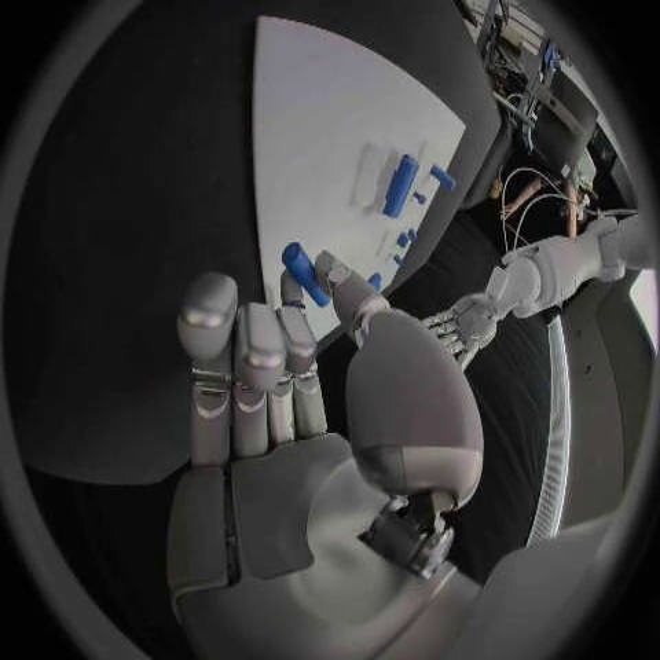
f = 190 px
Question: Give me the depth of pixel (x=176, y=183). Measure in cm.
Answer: 8 cm

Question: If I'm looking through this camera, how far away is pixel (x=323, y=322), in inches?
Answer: 16 in

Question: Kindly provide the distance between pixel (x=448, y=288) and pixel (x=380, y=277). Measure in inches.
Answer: 53 in

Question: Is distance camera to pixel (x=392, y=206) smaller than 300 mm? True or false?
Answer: true

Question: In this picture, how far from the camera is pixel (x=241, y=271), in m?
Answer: 0.16 m

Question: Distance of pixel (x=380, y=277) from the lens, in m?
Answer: 0.41 m

